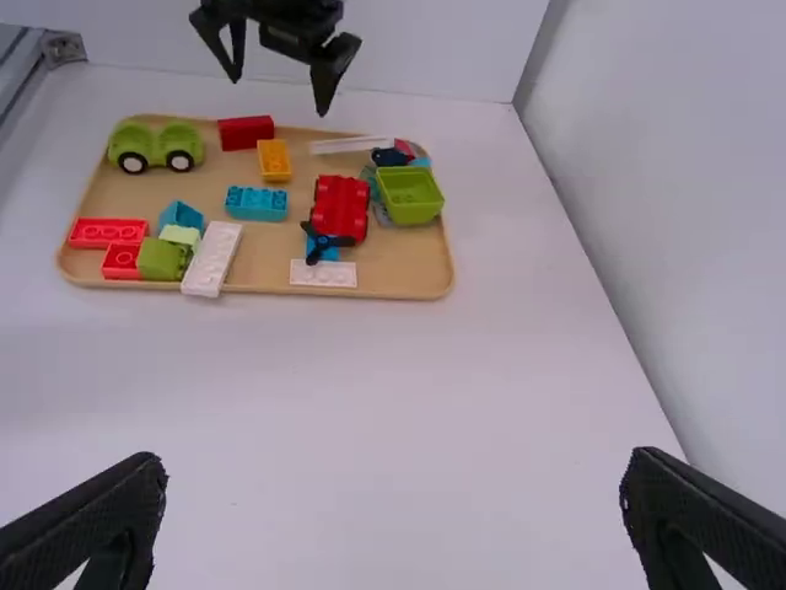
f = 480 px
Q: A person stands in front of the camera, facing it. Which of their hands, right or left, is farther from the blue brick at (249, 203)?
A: Left.
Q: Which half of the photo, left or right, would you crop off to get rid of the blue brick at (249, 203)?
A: Left.
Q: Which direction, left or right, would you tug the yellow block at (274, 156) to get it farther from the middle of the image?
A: Left.
